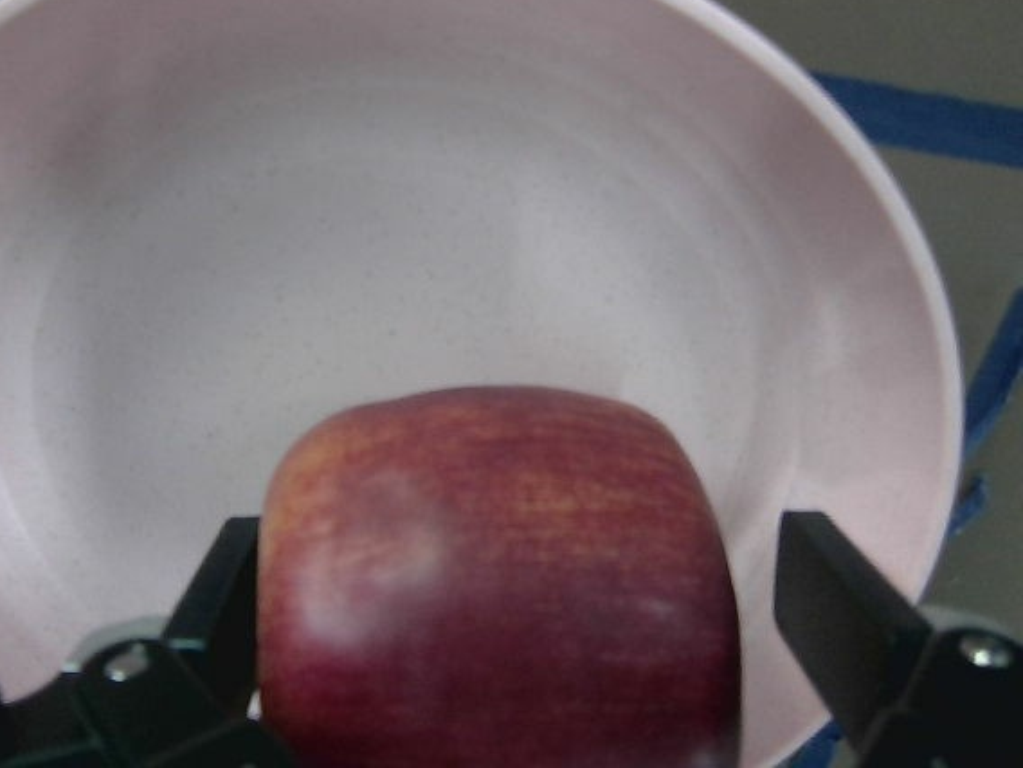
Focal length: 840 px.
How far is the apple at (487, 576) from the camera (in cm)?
11.5
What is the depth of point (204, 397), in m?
0.17
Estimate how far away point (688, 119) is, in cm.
12.7
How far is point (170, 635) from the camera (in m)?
0.11
